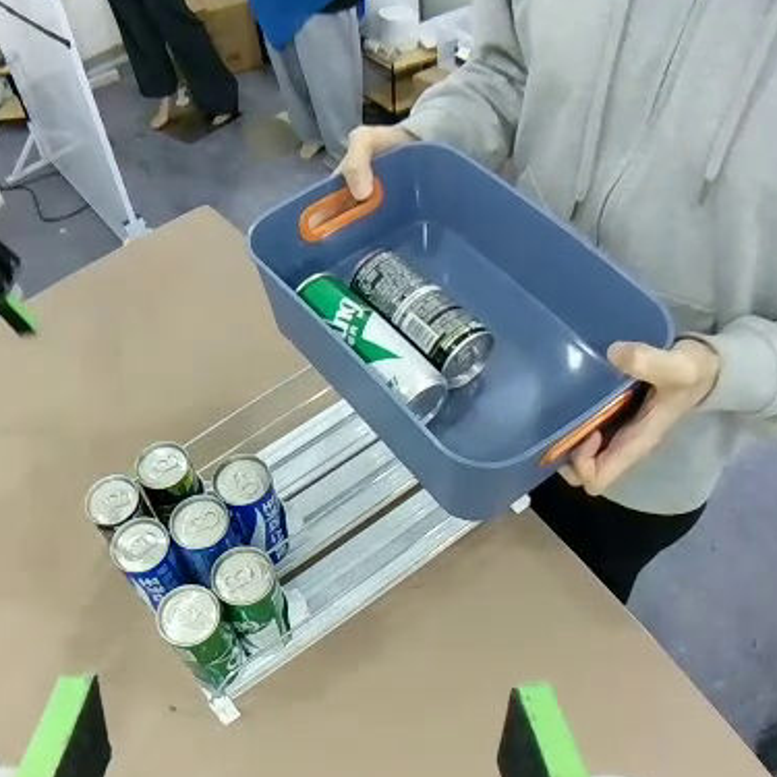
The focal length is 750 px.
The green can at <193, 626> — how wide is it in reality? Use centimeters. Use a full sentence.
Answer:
The breadth of the green can at <193, 626> is about 4.5 centimetres.
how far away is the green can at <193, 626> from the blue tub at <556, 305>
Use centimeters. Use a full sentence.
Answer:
Taking depth into account, the blue tub at <556, 305> and the green can at <193, 626> are 37.7 centimetres apart.
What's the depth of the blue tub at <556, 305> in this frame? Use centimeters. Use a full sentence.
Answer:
From the viewpoint of this photo, the blue tub at <556, 305> is 53.5 centimetres away.
